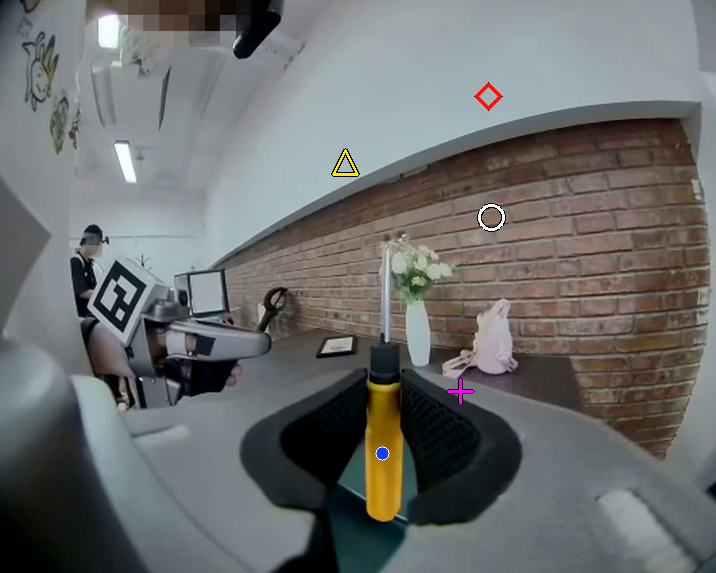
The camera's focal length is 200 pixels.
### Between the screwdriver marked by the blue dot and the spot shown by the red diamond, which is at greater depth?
the spot shown by the red diamond

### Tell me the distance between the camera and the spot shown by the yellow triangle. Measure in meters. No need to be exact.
0.74 meters

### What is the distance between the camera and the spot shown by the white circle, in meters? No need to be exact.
0.53 meters

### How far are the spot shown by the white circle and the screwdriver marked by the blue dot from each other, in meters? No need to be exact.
0.66 meters

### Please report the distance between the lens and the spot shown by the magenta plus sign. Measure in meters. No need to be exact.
0.08 meters

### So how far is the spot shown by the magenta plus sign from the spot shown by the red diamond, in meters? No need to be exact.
0.68 meters

